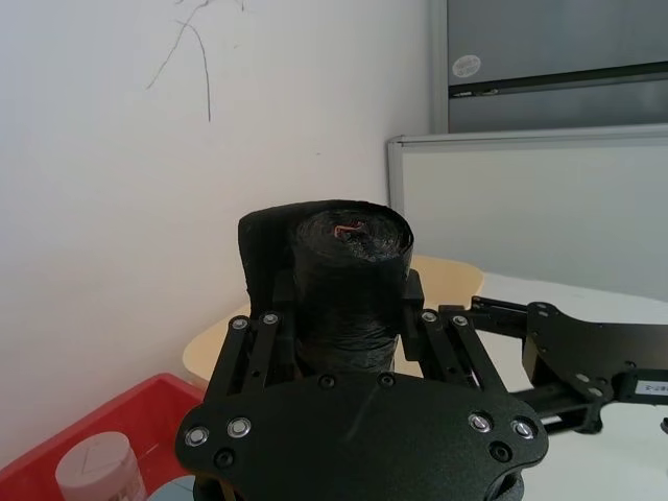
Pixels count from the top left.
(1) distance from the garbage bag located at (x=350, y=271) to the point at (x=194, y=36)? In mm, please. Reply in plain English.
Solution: The estimated distance from the point at (x=194, y=36) to the garbage bag located at (x=350, y=271) is 389 millimeters.
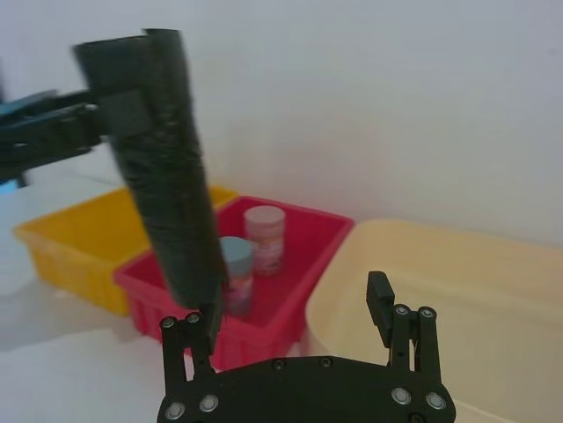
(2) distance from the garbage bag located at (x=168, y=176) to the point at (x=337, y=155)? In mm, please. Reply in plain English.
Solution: The estimated distance from the point at (x=337, y=155) to the garbage bag located at (x=168, y=176) is 348 millimeters.
